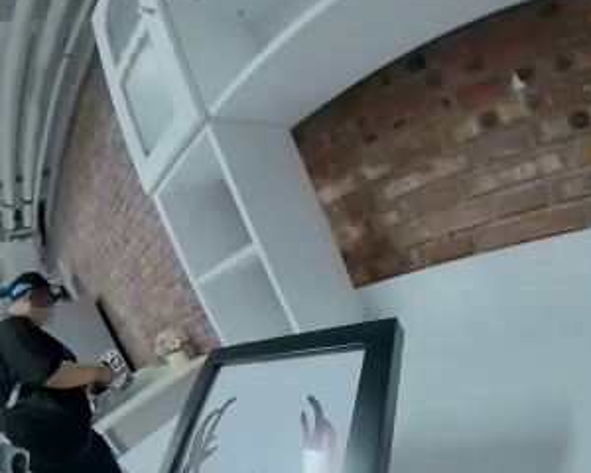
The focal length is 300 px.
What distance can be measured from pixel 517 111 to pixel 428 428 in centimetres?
61.9

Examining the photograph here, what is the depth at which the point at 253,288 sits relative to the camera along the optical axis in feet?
2.761

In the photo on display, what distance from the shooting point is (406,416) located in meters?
0.255

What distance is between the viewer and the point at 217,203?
86.8 centimetres

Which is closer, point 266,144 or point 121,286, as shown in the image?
point 266,144

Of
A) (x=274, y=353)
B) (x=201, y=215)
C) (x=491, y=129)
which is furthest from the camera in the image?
(x=201, y=215)

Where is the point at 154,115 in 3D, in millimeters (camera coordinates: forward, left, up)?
(693, 319, 286)

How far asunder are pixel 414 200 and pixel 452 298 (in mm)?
247

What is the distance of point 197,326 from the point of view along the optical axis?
1.410 m

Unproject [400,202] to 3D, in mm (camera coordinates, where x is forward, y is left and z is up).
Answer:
(699, -244, 90)

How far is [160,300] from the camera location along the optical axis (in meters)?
1.597

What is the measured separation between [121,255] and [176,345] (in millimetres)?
764

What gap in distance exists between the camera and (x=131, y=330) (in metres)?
2.066

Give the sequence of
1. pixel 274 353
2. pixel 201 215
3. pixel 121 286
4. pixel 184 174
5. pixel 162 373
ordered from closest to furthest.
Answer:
pixel 274 353
pixel 184 174
pixel 201 215
pixel 162 373
pixel 121 286

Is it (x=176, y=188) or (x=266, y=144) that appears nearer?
(x=266, y=144)

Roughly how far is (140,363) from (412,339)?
2.364 m

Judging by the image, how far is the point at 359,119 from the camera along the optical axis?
732 mm

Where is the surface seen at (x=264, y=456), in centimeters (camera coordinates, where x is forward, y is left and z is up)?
(11.2, 1.8, -9.8)

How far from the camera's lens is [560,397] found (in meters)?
0.171

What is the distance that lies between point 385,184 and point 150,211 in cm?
114.1

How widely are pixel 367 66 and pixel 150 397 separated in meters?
1.269

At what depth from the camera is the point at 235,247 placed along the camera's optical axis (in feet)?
2.805

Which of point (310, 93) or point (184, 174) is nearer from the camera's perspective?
point (310, 93)
